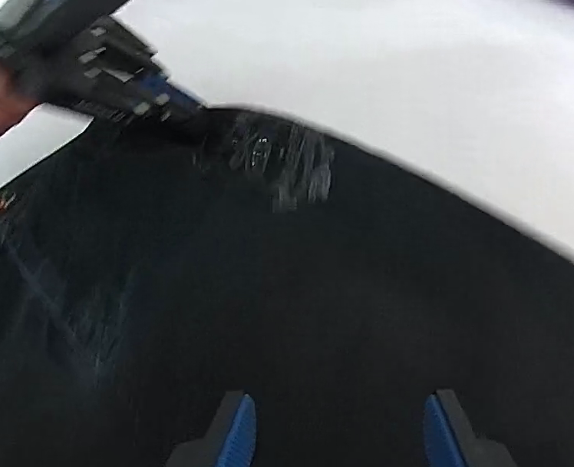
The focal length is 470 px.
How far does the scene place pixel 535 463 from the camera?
17.0cm

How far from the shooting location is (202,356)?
229 mm

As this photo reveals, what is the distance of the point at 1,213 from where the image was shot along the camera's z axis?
33.6 centimetres

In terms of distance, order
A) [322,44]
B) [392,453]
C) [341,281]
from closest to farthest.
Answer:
[392,453] < [341,281] < [322,44]

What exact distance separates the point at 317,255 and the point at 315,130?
0.13 metres

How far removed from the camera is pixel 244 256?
0.916ft

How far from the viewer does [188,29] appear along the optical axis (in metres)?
0.61

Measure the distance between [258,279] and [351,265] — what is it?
54mm

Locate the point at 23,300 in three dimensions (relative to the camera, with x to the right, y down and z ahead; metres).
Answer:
(-0.172, 0.039, 0.270)

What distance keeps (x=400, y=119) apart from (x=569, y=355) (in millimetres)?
262

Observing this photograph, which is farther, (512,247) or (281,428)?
(512,247)

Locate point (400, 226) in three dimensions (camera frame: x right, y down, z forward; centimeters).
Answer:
(7.1, -0.5, 28.9)

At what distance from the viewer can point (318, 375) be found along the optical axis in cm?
21.5

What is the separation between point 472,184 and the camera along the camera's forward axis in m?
0.34

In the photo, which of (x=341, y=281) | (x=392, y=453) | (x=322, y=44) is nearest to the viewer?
(x=392, y=453)

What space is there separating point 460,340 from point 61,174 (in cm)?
32.5

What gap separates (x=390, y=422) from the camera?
195mm

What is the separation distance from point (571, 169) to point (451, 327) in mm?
226

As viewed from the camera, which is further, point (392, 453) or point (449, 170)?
point (449, 170)

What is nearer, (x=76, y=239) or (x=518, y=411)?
(x=518, y=411)

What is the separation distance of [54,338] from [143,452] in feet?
0.32

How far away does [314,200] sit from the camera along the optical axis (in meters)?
0.31

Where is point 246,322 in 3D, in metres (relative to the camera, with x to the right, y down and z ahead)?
(-0.021, 0.046, 0.243)
